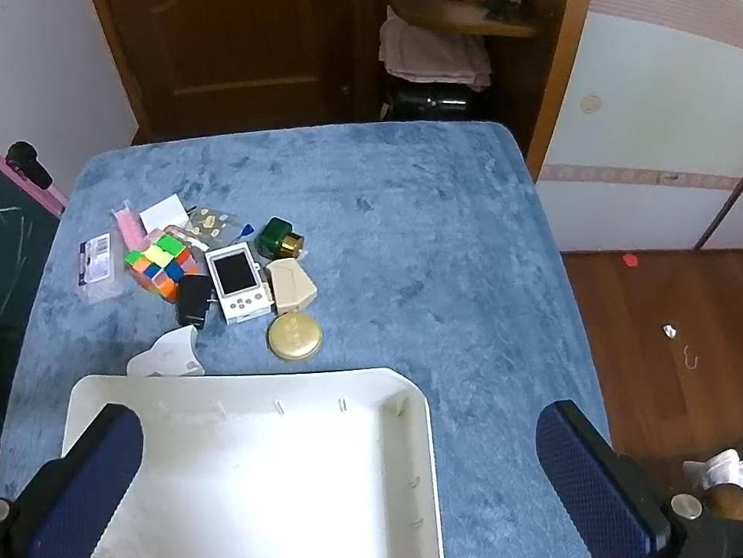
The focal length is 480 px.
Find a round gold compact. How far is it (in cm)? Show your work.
Position in the image: (294, 336)
Opposite edges: (270, 349), (318, 323)
Size in the image = sqrt((318 - 270)^2 + (349 - 323)^2) = 55 px
Physical size: about 5.4 cm
Distance = focal length * physical size / size in the image = 480 * 5.4 / 55 = 47.1 cm
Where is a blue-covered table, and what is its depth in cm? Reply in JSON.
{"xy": [411, 227], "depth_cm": 55.2}
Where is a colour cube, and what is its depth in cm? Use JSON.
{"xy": [158, 262], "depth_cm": 48.0}
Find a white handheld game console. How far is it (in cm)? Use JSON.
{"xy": [238, 282], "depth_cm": 49.5}
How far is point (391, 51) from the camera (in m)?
1.107
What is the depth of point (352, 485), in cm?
39.2
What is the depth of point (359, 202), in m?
0.577
